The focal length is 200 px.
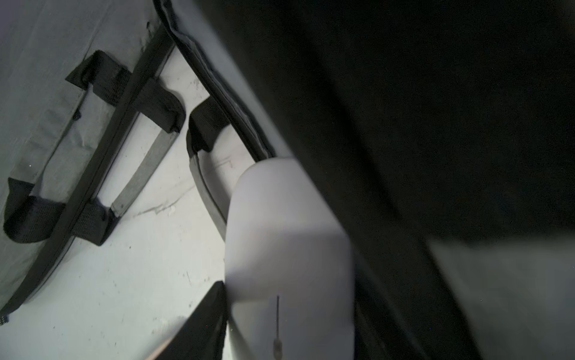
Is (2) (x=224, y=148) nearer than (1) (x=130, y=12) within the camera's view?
Yes

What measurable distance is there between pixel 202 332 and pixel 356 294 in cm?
5.5

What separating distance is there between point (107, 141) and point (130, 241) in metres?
0.10

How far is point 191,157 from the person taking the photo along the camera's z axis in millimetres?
183

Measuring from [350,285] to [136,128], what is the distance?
0.877 ft

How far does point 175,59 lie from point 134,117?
0.08m

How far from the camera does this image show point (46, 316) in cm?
22.2

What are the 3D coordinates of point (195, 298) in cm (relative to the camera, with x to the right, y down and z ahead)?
(-7.7, 9.6, 17.3)

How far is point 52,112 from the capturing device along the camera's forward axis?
0.22m

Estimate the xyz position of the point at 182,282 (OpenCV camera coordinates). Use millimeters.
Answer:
(-91, 86, 179)

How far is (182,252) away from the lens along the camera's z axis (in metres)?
0.18

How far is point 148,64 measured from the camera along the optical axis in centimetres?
21.7

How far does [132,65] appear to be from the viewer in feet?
0.70

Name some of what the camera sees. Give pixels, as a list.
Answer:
- white mouse (286, 237)

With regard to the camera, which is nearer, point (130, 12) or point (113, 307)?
point (113, 307)

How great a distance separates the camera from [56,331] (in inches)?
8.40

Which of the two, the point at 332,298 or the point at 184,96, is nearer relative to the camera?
the point at 332,298

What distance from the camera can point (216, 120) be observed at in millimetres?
194
